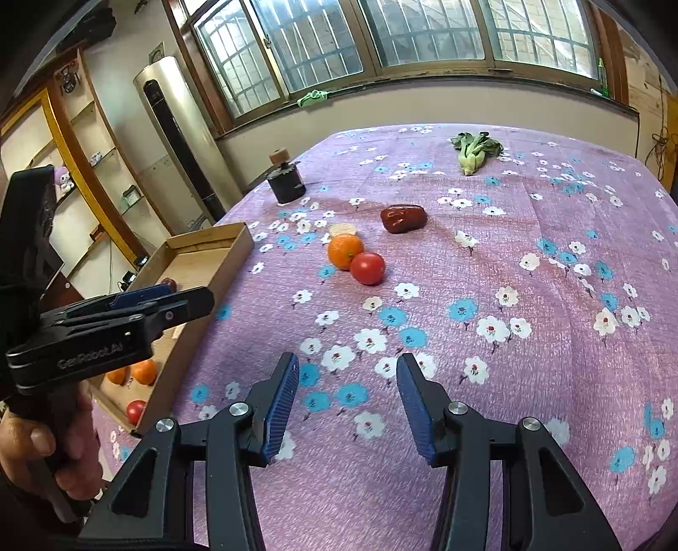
Width across the red tomato at column 368, row 266, please. Tell me briefly.

The red tomato at column 368, row 266: about 3 centimeters.

Say the depth of the red tomato at column 368, row 266. Answer in a sentence.

It's roughly 23 centimeters from the lens.

Estimate the camera's range to the small orange at column 344, row 246. Answer in a sentence.

It's about 25 centimeters away.

